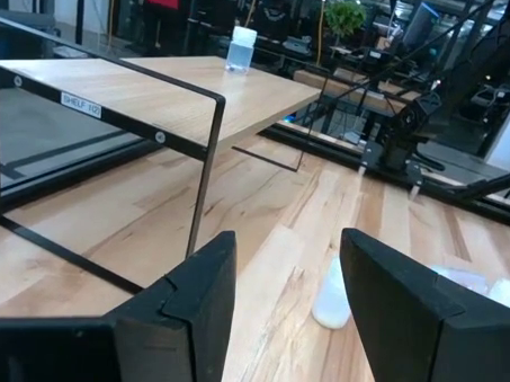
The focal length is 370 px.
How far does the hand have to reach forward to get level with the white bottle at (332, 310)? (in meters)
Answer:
I'd say 0.167 meters.
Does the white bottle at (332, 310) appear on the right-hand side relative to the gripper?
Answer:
Yes.
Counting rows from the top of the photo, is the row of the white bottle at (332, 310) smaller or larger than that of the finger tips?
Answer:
The row number is larger for the white bottle at (332, 310).
